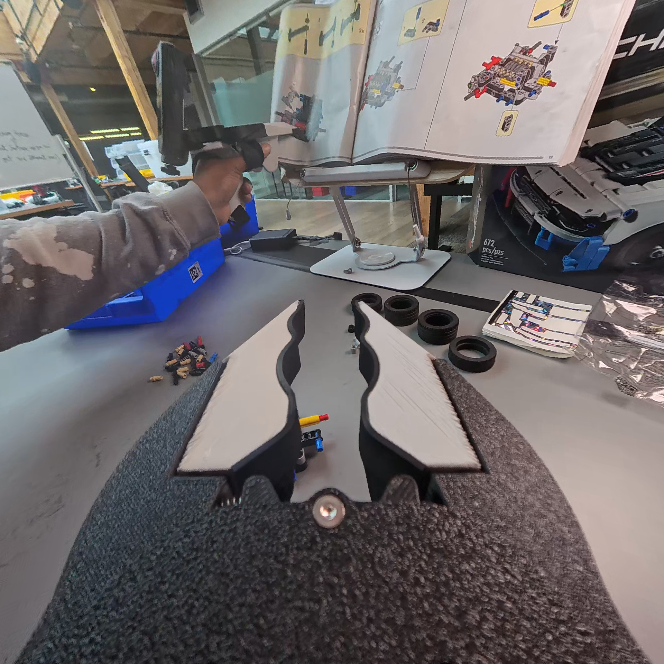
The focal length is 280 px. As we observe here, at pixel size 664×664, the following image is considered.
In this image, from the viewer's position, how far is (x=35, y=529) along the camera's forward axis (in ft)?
0.677

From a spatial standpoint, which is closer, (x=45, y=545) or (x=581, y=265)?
(x=45, y=545)

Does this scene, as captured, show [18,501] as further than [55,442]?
No

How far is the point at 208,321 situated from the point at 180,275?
0.125m

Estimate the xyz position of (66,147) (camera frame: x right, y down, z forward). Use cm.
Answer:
(-177.9, -123.5, 186.5)

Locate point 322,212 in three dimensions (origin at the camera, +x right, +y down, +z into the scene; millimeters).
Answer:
(-145, -1823, 4238)

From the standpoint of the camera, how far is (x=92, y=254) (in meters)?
0.312

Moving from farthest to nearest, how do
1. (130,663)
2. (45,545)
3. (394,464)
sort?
1. (45,545)
2. (394,464)
3. (130,663)

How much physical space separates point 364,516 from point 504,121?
384 millimetres

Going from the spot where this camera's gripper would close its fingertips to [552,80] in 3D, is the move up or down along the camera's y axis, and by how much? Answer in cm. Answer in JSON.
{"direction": "up", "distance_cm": 22.4}

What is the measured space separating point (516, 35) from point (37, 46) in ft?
24.839

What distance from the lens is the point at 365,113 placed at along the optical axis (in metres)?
0.370

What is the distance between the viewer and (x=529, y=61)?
271mm

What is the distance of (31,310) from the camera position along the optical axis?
0.291 metres

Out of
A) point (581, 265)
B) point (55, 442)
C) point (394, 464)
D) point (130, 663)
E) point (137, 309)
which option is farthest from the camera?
point (137, 309)

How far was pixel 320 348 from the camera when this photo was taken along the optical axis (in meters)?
0.338

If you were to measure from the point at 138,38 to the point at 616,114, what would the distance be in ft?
25.392

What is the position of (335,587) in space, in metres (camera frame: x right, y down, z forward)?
(0.001, 0.039, 0.043)

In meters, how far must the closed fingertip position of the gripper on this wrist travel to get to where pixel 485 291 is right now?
0.324

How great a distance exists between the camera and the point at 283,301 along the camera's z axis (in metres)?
0.451

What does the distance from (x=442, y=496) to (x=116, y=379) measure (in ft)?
1.332

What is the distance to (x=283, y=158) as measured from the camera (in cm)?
43.4

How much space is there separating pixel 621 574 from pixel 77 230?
51.6cm

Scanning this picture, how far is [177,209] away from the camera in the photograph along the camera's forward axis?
1.165ft

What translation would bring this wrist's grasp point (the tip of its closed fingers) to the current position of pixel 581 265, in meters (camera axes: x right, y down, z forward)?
(0.312, -0.069, 0.195)

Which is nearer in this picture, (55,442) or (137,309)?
(55,442)

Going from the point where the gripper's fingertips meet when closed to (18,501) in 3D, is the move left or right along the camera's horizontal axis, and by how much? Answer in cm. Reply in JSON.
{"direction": "left", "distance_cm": 25.5}
